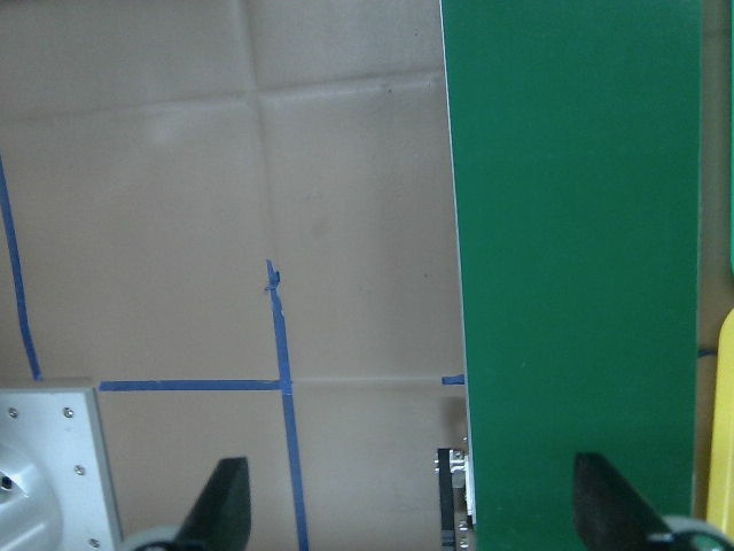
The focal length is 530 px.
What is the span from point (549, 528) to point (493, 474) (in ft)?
0.190

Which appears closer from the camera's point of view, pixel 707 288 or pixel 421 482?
pixel 707 288

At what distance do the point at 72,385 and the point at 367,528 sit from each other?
31.2 cm

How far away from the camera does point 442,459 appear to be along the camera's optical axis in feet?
1.374

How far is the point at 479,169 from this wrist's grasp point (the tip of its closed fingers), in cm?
22.6

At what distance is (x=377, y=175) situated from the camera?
42.4 centimetres

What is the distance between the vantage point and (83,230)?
47.7 centimetres

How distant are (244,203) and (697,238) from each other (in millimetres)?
334

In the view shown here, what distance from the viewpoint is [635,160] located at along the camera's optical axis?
0.325 meters

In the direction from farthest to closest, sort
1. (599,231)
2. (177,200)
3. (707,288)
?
(177,200), (707,288), (599,231)

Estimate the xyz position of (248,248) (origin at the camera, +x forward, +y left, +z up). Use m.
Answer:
(0.454, 0.108, 0.020)

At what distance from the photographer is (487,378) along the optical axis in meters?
0.365

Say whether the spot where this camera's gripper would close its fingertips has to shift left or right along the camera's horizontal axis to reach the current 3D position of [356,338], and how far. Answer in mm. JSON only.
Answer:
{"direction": "left", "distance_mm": 26}

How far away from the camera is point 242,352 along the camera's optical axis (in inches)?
18.67

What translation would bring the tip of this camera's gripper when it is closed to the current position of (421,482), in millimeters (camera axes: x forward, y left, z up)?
(310, -31, -127)

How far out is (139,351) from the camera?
491 mm

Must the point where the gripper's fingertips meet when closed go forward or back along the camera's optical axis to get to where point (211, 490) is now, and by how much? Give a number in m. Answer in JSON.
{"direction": "back", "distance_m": 0.035}

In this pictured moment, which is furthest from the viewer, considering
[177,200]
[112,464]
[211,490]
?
[112,464]

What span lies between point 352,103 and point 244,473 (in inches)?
13.08

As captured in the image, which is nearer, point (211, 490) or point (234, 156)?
point (211, 490)

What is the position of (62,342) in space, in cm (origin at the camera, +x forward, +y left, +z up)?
(50.2, 29.6, -6.7)

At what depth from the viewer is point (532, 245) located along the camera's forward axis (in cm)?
34.4

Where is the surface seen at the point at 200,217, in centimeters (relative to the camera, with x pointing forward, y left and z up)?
(45.6, 14.9, 4.7)

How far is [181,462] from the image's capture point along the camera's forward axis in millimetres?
506

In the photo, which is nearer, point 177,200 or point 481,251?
point 481,251

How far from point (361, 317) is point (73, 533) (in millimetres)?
383

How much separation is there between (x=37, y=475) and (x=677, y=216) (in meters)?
0.606
